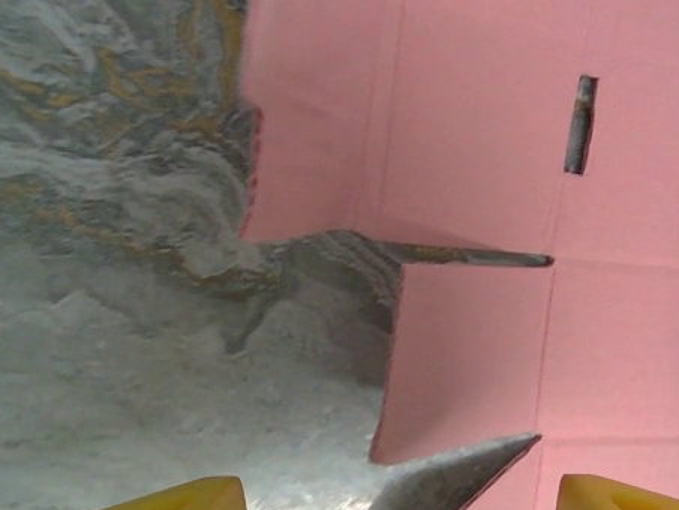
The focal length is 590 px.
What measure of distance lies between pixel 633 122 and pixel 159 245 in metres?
0.101

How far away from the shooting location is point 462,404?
0.123 metres

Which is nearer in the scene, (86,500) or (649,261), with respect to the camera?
(86,500)

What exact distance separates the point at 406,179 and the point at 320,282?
0.026m

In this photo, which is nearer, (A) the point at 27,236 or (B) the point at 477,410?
(A) the point at 27,236

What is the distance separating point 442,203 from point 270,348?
0.044 m

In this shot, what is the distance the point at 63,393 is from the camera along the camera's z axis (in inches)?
4.18

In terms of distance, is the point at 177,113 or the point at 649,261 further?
the point at 649,261

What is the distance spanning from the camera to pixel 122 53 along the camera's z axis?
10.3 centimetres

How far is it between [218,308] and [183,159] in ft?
0.089

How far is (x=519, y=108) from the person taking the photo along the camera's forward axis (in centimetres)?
11.9

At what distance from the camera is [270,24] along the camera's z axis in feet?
0.353

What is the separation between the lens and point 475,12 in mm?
115

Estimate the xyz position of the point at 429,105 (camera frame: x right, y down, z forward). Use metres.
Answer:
(0.018, -0.029, 0.115)

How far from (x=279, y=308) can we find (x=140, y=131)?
0.129 ft

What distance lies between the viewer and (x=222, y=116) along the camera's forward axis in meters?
0.107

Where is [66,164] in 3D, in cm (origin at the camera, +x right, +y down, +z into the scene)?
(-4.5, -1.5, 10.3)

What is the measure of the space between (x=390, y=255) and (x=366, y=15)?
0.147 feet

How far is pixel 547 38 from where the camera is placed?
11.9 cm

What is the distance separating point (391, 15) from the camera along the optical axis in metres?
0.112

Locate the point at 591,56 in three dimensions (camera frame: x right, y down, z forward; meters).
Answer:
(0.053, -0.042, 0.121)
